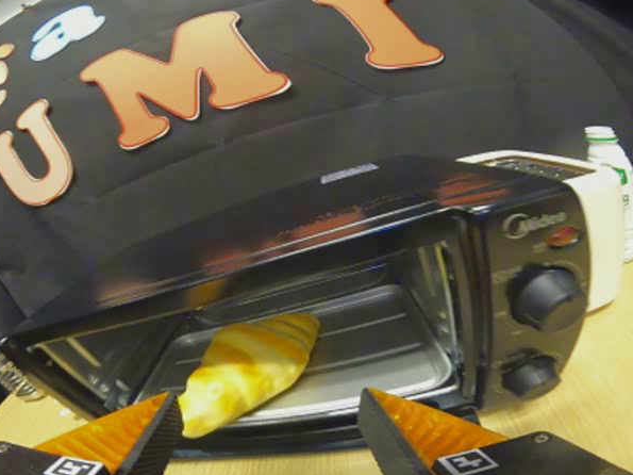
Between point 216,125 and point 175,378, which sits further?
point 216,125

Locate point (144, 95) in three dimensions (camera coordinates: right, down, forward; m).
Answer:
(-0.338, -0.352, 0.603)

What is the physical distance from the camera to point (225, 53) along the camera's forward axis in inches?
22.87

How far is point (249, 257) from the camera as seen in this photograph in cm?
14.4

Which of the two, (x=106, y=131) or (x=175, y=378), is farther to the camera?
(x=106, y=131)

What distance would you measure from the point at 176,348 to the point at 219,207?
46.9 centimetres

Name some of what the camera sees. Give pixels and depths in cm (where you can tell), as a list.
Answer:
- metal tray [392,340]: 22.3 cm
- golden croissant [248,371]: 18.5 cm
- black toaster oven [322,216]
- white appliance [604,211]

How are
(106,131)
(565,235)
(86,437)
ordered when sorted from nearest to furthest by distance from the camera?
1. (86,437)
2. (565,235)
3. (106,131)

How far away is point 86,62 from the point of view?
1.804ft

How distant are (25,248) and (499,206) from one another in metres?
1.067

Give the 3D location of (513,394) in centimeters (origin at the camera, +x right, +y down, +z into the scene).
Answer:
(12.0, 9.8, 16.0)

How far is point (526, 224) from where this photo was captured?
11.6cm

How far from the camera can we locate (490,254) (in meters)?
0.121

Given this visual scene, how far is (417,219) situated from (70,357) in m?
0.253

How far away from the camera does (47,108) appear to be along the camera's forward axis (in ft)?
1.898

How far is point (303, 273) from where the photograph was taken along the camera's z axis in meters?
0.132

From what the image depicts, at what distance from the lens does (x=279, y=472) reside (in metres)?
0.201

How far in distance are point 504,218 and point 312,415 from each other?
16.4cm
